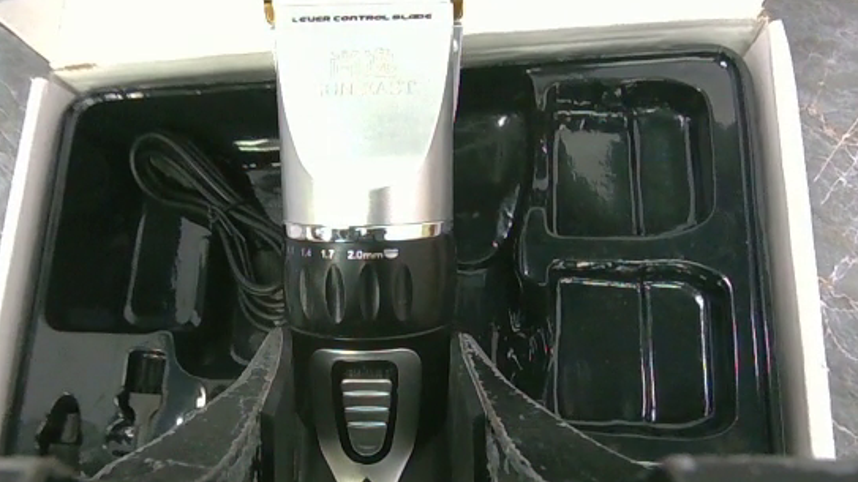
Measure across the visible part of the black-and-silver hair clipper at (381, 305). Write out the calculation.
Physical size ~ 3.6 cm
Opposite edges: (288, 305), (452, 305)
Size in the image = 452 - 288 = 164 px
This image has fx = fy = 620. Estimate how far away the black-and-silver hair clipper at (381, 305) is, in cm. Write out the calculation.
Depth = focal length * physical size / size in the image = 620 * 3.6 / 164 = 13.6 cm
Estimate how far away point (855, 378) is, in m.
0.214
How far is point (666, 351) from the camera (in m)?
0.193
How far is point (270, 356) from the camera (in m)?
0.126
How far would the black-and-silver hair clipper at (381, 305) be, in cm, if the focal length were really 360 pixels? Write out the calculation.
Depth = focal length * physical size / size in the image = 360 * 3.6 / 164 = 7.9 cm
